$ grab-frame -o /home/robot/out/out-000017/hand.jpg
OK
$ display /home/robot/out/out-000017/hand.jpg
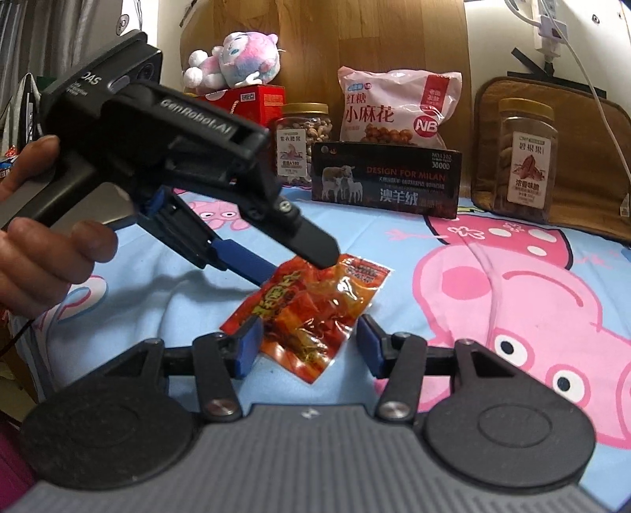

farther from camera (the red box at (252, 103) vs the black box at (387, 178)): the red box
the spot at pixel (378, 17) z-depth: 17.3 in
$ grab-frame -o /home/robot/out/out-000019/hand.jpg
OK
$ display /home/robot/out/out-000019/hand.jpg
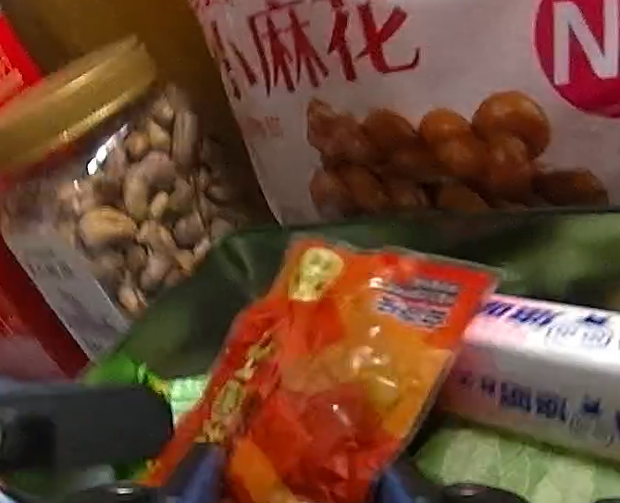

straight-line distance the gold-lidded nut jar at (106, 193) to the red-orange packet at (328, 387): 6.4 in
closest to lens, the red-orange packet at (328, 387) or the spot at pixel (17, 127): the red-orange packet at (328, 387)
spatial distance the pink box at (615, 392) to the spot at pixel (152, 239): 7.9 in
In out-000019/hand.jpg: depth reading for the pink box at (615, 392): 5.0 in
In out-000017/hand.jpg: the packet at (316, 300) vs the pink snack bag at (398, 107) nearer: the packet
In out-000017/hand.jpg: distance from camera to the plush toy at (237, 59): 19.5 in
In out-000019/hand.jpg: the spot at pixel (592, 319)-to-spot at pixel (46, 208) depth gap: 5.3 in
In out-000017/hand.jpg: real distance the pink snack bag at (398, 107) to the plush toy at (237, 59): 13.2 in
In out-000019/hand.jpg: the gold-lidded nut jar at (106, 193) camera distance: 10.6 in
